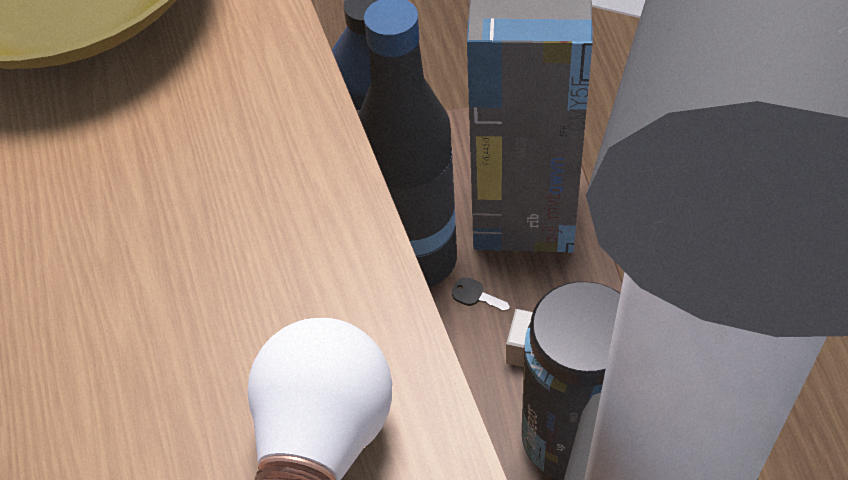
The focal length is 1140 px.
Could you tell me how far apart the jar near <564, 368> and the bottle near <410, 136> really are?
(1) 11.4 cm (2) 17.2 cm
2
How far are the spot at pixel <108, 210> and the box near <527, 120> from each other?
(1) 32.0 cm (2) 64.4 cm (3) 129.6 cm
1
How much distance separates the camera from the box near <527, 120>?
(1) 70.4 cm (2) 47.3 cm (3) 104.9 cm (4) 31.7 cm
1
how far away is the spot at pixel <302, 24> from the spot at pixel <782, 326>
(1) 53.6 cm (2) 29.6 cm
2
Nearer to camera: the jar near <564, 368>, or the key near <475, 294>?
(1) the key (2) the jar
2
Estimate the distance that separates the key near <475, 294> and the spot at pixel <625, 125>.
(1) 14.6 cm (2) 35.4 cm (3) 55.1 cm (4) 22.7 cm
3
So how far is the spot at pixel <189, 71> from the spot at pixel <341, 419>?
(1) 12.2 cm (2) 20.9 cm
2
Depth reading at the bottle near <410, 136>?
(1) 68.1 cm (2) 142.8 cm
1
